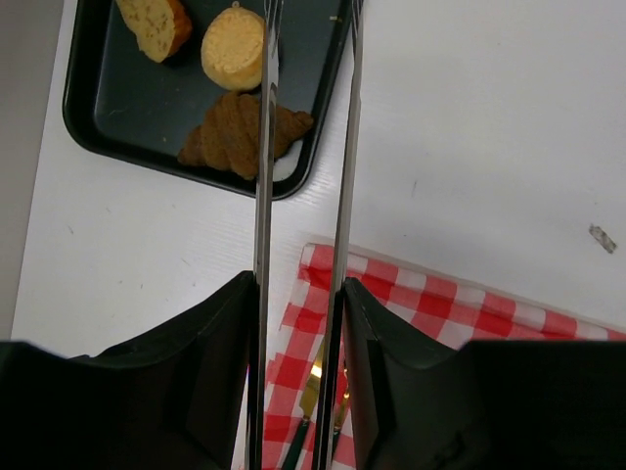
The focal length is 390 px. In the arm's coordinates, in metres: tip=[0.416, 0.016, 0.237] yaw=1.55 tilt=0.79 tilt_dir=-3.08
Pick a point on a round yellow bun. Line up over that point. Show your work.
Round yellow bun: pixel (231, 53)
Going straight down, the gripper lands at: (325, 233)
Error right in the picture ≈ -0.078 m
Error up in the picture ≈ 0.151 m
Picture right, in the arm's axes = (cos(yaw), sin(yaw)) = (cos(1.55), sin(1.55)) = (0.021, 1.000)
Picture up, in the arm's axes = (-sin(yaw), cos(yaw)) = (-1.000, 0.021)
Move = error right × picture right + error up × picture up = -0.078 × (0.021, 1.000) + 0.151 × (-1.000, 0.021) = (-0.153, -0.075) m
Target = tip + move = (0.416, 0.016) + (-0.153, -0.075) = (0.263, -0.059) m
Distance to move = √((-0.153)² + (-0.075)²) = 0.170 m
Lined up to begin with (within 0.02 m)? 0.170 ≥ 0.02, so no
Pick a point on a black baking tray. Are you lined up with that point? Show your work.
Black baking tray: pixel (131, 108)
Going straight down, the gripper lands at: (325, 233)
Error right in the picture ≈ -0.189 m
Error up in the picture ≈ 0.118 m
Picture right, in the arm's axes = (cos(yaw), sin(yaw)) = (cos(1.55), sin(1.55)) = (0.021, 1.000)
Picture up, in the arm's axes = (-sin(yaw), cos(yaw)) = (-1.000, 0.021)
Move = error right × picture right + error up × picture up = -0.189 × (0.021, 1.000) + 0.118 × (-1.000, 0.021) = (-0.122, -0.187) m
Target = tip + move = (0.416, 0.016) + (-0.122, -0.187) = (0.294, -0.171) m
Distance to move = √((-0.122)² + (-0.187)²) = 0.223 m
Lined up (within 0.02 m)? 0.223 ≥ 0.02, so no
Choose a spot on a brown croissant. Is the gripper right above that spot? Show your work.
Brown croissant: pixel (222, 144)
Going straight down, the gripper lands at: (325, 233)
Error right in the picture ≈ -0.085 m
Error up in the picture ≈ 0.077 m
Picture right, in the arm's axes = (cos(yaw), sin(yaw)) = (cos(1.55), sin(1.55)) = (0.021, 1.000)
Picture up, in the arm's axes = (-sin(yaw), cos(yaw)) = (-1.000, 0.021)
Move = error right × picture right + error up × picture up = -0.085 × (0.021, 1.000) + 0.077 × (-1.000, 0.021) = (-0.079, -0.083) m
Target = tip + move = (0.416, 0.016) + (-0.079, -0.083) = (0.337, -0.067) m
Distance to move = √((-0.079)² + (-0.083)²) = 0.115 m
Lined up (within 0.02 m)? 0.115 ≥ 0.02, so no
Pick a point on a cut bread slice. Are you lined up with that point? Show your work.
Cut bread slice: pixel (159, 23)
Going straight down, the gripper lands at: (325, 233)
Error right in the picture ≈ -0.141 m
Error up in the picture ≈ 0.178 m
Picture right, in the arm's axes = (cos(yaw), sin(yaw)) = (cos(1.55), sin(1.55)) = (0.021, 1.000)
Picture up, in the arm's axes = (-sin(yaw), cos(yaw)) = (-1.000, 0.021)
Move = error right × picture right + error up × picture up = -0.141 × (0.021, 1.000) + 0.178 × (-1.000, 0.021) = (-0.181, -0.137) m
Target = tip + move = (0.416, 0.016) + (-0.181, -0.137) = (0.235, -0.121) m
Distance to move = √((-0.181)² + (-0.137)²) = 0.227 m
Lined up (within 0.02 m)? 0.227 ≥ 0.02, so no
